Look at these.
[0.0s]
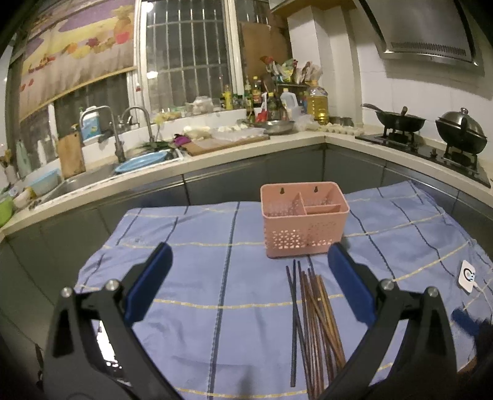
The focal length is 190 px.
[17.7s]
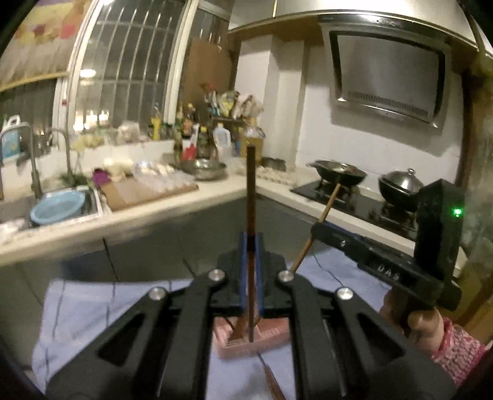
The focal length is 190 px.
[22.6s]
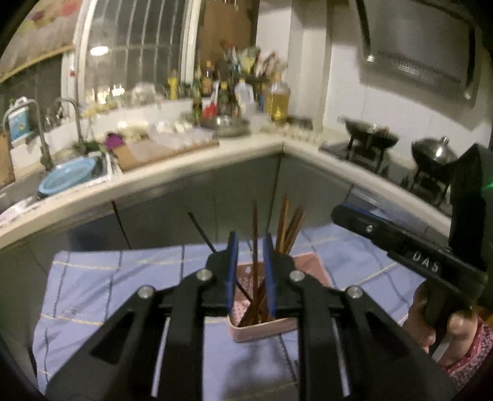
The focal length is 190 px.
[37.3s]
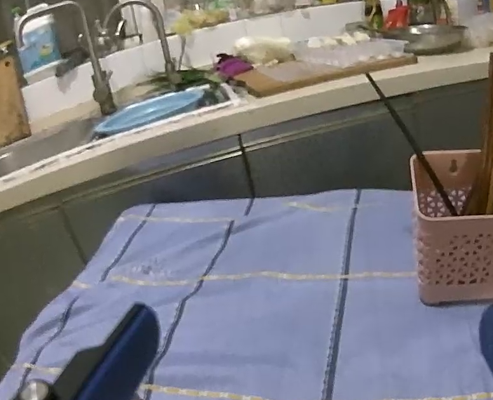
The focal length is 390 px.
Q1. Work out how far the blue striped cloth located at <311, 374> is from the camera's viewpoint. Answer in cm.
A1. About 31 cm

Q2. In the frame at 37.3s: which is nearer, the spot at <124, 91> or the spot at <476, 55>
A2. The spot at <476, 55>

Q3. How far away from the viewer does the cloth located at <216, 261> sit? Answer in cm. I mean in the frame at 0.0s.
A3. About 37 cm

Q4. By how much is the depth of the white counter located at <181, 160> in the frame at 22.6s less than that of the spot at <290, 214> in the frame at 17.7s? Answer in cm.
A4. 30 cm

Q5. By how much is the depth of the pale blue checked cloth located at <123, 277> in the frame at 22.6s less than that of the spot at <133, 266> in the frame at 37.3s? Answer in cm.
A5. 19 cm

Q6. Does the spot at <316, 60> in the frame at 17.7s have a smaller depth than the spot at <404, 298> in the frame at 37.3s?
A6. No

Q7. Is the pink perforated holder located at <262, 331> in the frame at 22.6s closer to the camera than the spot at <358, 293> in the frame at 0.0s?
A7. No

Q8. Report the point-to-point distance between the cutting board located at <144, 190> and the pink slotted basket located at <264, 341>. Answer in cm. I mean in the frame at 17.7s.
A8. About 66 cm

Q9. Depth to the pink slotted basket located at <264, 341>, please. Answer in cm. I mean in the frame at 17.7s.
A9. About 27 cm

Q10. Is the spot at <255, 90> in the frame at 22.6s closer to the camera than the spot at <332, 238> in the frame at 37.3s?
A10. No

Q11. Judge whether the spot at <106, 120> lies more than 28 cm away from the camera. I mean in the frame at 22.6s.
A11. Yes

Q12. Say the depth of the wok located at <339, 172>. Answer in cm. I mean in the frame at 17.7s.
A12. About 84 cm

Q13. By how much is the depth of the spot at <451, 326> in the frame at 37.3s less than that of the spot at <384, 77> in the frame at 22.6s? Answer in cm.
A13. 45 cm

